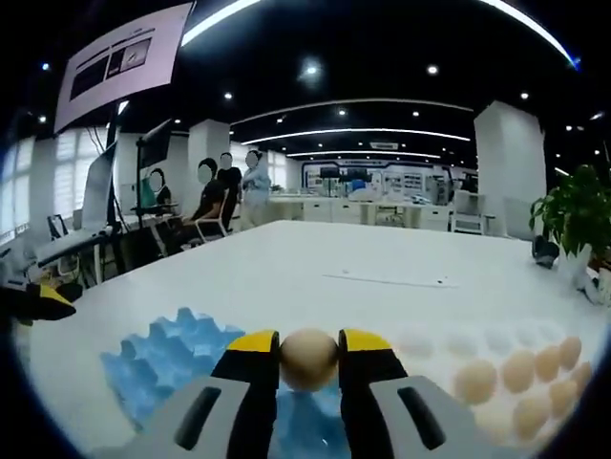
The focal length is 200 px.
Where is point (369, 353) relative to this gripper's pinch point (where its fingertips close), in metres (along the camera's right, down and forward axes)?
(0.016, -0.003, -0.051)

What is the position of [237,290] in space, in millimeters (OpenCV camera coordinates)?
(-129, 97, 339)

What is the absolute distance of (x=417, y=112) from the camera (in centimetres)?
323.8

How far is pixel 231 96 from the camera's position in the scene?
263.4cm

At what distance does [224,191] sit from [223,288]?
1.938 m

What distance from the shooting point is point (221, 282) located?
14.45 inches

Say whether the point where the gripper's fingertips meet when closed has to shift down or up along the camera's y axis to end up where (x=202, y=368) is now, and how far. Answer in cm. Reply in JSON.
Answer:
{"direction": "down", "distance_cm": 5.8}

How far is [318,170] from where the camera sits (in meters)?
5.635

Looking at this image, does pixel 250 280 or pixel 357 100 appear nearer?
pixel 250 280

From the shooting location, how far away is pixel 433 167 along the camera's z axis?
4.784 m

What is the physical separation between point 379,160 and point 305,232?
209.53 inches

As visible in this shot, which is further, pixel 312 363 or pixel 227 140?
pixel 227 140

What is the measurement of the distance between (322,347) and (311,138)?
241.23 inches

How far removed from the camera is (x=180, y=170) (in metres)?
4.112

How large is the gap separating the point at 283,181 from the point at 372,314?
5849 mm

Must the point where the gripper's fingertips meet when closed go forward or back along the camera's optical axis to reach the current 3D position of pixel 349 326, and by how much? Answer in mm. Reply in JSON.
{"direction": "forward", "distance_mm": 116}

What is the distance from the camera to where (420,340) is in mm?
197

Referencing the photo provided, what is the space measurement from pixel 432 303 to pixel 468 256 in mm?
335

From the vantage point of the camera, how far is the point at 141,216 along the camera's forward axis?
1267 mm

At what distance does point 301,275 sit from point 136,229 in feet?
5.724

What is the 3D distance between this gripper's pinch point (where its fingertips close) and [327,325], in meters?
0.136

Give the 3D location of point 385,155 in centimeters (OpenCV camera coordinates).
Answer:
(216.6, -229.9, 510.3)

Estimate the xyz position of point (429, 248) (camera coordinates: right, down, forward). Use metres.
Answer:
(0.382, 0.037, 0.559)

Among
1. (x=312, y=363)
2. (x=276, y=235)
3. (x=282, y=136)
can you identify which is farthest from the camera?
(x=282, y=136)

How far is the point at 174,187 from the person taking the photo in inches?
157.67

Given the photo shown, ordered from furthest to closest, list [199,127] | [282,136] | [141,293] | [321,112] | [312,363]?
[282,136], [321,112], [199,127], [141,293], [312,363]

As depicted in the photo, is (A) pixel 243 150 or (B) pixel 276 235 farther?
(A) pixel 243 150
